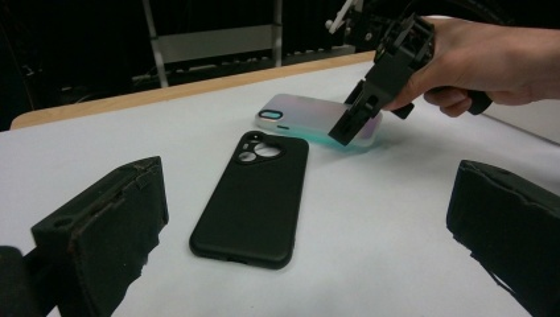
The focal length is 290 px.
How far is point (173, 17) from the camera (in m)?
1.70
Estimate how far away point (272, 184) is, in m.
0.26
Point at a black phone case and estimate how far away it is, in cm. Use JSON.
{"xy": [243, 234], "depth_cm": 21.6}
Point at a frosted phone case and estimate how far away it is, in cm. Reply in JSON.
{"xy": [296, 115], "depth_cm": 36.2}
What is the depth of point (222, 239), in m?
0.21
